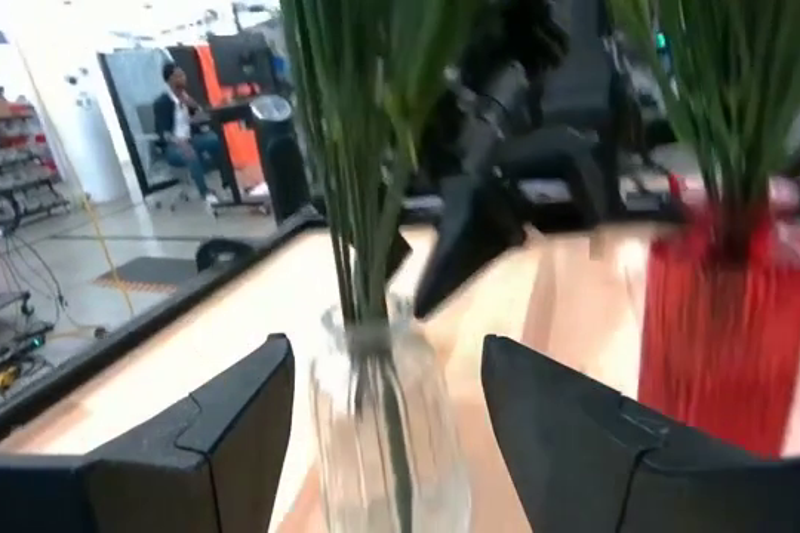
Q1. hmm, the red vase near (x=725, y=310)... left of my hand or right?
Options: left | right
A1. right

